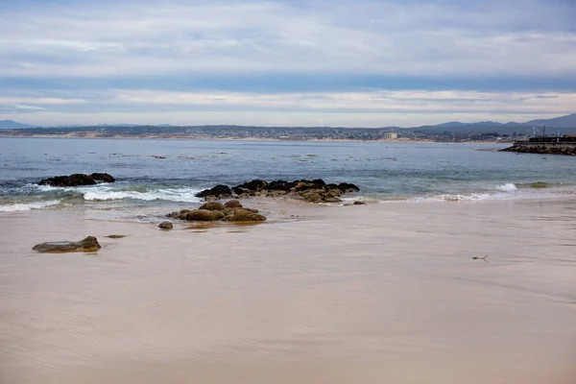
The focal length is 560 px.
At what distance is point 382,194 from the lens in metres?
25.7

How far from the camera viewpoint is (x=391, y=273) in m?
9.01

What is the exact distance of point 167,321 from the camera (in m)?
6.61

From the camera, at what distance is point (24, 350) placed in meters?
5.76

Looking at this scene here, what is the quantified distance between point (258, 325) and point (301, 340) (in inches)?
26.5

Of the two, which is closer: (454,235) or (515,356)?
(515,356)

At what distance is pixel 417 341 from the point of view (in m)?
5.95

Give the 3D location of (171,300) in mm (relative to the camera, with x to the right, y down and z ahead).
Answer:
(-1565, 1449, 7496)

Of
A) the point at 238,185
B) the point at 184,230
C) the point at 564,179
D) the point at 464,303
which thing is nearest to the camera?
the point at 464,303

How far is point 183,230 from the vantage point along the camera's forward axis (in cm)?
1384

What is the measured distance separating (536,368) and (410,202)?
56.2ft

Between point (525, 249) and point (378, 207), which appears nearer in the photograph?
point (525, 249)

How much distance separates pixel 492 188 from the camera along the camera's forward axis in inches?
1134

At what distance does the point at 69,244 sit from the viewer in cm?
1112

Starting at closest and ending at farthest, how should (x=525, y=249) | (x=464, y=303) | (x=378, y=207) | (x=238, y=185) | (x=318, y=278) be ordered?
(x=464, y=303) → (x=318, y=278) → (x=525, y=249) → (x=378, y=207) → (x=238, y=185)

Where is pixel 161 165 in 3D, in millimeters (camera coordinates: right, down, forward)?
(-10404, -2176, 46031)

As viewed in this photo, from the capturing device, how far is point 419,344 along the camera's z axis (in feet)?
19.2

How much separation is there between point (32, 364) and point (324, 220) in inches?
440

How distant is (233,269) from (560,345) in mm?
5161

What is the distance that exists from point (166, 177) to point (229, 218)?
1943cm

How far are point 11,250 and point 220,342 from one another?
7190mm

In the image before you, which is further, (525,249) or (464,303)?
(525,249)

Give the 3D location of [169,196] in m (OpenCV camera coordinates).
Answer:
(-5.05, 0.18, 23.78)
